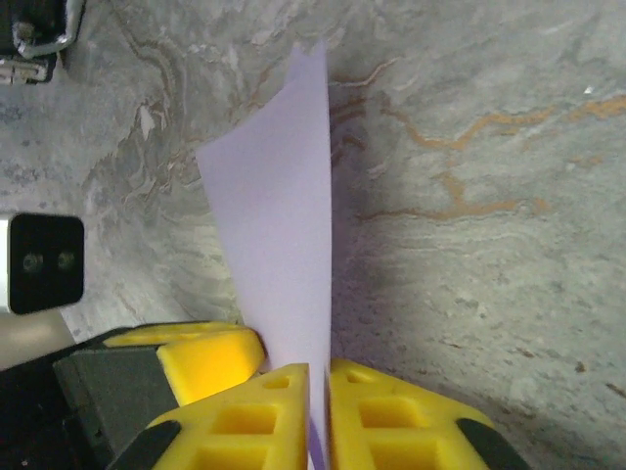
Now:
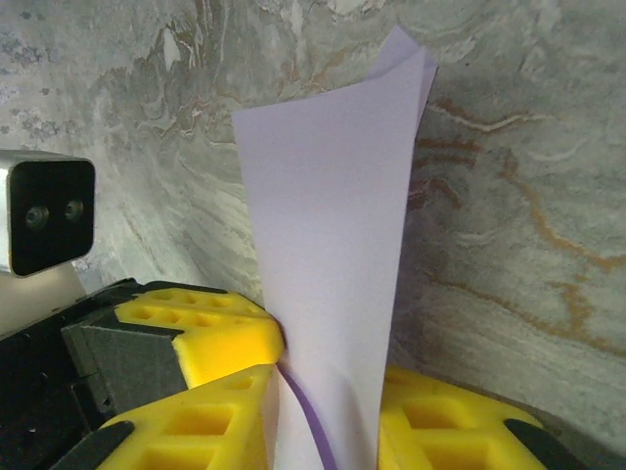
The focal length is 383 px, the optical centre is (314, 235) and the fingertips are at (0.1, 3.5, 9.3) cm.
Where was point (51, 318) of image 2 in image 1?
[44, 357]
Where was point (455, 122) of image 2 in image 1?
[346, 88]
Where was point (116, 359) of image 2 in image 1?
[105, 380]
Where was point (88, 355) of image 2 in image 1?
[78, 386]
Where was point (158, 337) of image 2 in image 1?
[143, 350]
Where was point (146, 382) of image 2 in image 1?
[134, 399]
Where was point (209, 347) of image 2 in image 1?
[192, 354]
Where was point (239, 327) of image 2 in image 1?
[218, 336]
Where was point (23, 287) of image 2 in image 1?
[19, 339]
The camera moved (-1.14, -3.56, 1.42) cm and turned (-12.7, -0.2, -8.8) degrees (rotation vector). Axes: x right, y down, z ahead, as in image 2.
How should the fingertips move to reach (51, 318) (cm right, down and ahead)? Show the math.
Match in image 1: (44, 357)
Lens distortion: small
Without the rotation = (44, 357) rotated by (12.7, 0.2, 8.8) degrees = (46, 228)
Parallax in y = 228 - 318 = -90 px
Pixels from centre = 228 - 235 = -7 px
Depth = (focal length * move down - pixels from centre * move ahead) / parallax = (383 * (-3.56) - (-7) * 1.42) / (-90) = (-1363.48 - (-9.94)) / (-90) = -1353.54 / (-90) = 15.0 cm
Right of the camera = (x - centre x) * depth / focal length = (51 - 314) * 15.0 / 383 = -10.3 cm
Down from the camera = (y - centre y) * depth / focal length = (318 - 235) * 15.0 / 383 = 3.3 cm
Offset = (right, down, depth) - fingertips = (-10.3, 3.3, 15.0) - (0.1, 3.5, 9.3) = (-10.4, -0.2, 5.7) cm
Between the fingers? no
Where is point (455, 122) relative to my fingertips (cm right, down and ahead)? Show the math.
Match in image 1: (346, 88)
Lens distortion: small
Without the rotation = (346, 88) rotated by (12.7, 0.2, 8.8) degrees = (383, -12)
Parallax in y = -12 - 122 = -134 px
Pixels from centre = -12 - 235 = -247 px
Depth = (focal length * move down - pixels from centre * move ahead) / parallax = (383 * (-3.56) - (-247) * 1.42) / (-134) = (-1363.48 - (-350.74)) / (-134) = -1012.74 / (-134) = 7.6 cm
Right of the camera = (x - centre x) * depth / focal length = (455 - 314) * 7.6 / 383 = 2.8 cm
Down from the camera = (y - centre y) * depth / focal length = (122 - 235) * 7.6 / 383 = -2.2 cm
Offset = (right, down, depth) - fingertips = (2.8, -2.2, 7.6) - (0.1, 3.5, 9.3) = (2.7, -5.7, -1.7) cm
Between the fingers? no
